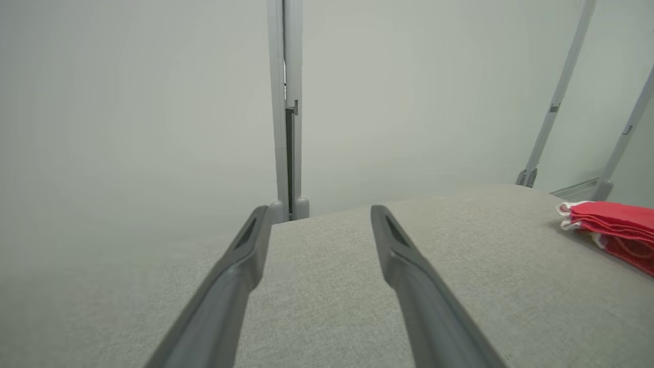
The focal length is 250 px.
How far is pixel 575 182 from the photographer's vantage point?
1234 millimetres

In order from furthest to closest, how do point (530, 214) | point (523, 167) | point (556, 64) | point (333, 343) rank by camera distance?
point (523, 167), point (556, 64), point (530, 214), point (333, 343)

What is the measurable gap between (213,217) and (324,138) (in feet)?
1.162

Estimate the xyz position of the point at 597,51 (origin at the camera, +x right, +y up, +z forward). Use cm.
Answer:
(101.8, 54.5, 87.4)

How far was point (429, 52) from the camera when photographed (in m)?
0.665

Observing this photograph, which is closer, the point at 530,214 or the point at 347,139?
the point at 530,214

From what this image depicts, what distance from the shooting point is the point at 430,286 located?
0.064m

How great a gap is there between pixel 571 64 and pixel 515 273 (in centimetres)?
104.9

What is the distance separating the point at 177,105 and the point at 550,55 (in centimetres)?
115.5

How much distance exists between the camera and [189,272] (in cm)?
27.7

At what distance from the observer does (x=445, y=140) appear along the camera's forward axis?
0.829 meters

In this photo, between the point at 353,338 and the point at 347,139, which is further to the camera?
the point at 347,139

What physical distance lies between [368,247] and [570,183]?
150.2 cm

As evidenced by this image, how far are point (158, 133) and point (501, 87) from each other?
3.274 ft

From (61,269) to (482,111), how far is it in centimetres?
106.2

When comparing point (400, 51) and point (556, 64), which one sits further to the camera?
point (556, 64)

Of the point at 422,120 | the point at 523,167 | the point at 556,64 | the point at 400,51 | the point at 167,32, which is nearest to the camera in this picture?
the point at 167,32

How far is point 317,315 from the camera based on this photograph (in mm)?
224

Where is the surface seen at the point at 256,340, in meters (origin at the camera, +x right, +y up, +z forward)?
(-0.057, -0.118, 0.202)

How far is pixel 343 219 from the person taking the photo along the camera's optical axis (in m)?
0.396

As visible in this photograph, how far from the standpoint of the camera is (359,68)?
24.30 inches

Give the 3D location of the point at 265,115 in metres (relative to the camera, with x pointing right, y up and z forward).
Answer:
(-0.143, 0.188, 0.585)

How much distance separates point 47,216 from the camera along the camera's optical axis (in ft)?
1.631
